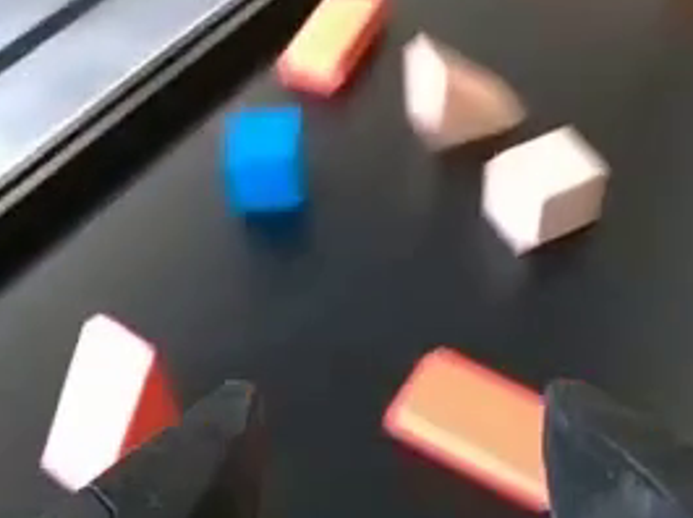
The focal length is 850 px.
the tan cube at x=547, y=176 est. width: 5.3 cm
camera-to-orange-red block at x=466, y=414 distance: 28.4 cm
